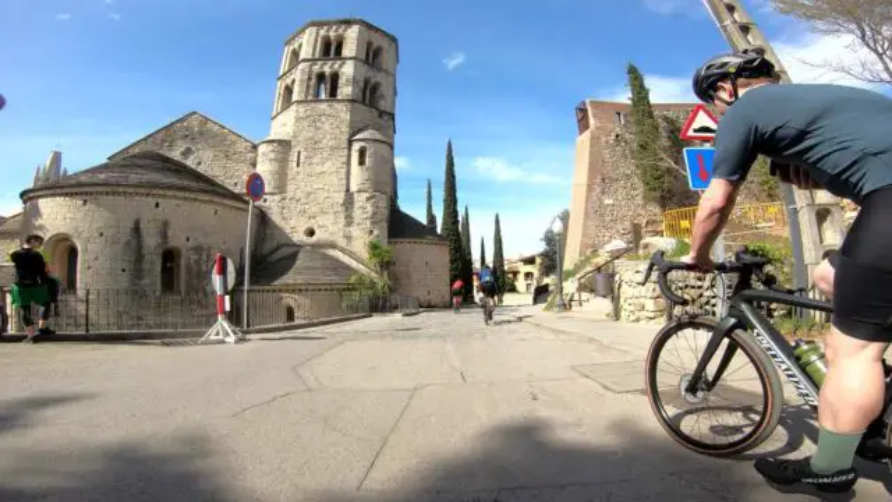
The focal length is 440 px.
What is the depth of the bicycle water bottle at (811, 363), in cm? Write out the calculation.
Endpoints: (796, 340), (822, 384)
True size ≈ 21.2 cm
Apparent size = √((822 - 796)² + (384 - 340)²) = 51 px
Depth = focal length · true size / apparent size = 440 · 21.2 / 51 = 182.9 cm
